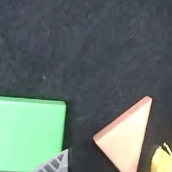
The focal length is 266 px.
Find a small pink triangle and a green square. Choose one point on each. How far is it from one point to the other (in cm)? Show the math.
Small pink triangle: at (127, 137), depth ≈ 13.9 cm
Green square: at (25, 134), depth ≈ 12.9 cm
Difference across the image ≈ 5.1 cm
Depth difference = 13.9 − 12.9 = 1.0 cm
Straight-line distance = √(difference across the image² + depth difference²) = √(5.1² + 1.0²) = 5.2 cm
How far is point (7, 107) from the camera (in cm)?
12.5
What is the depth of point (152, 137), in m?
0.14
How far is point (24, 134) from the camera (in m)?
0.13
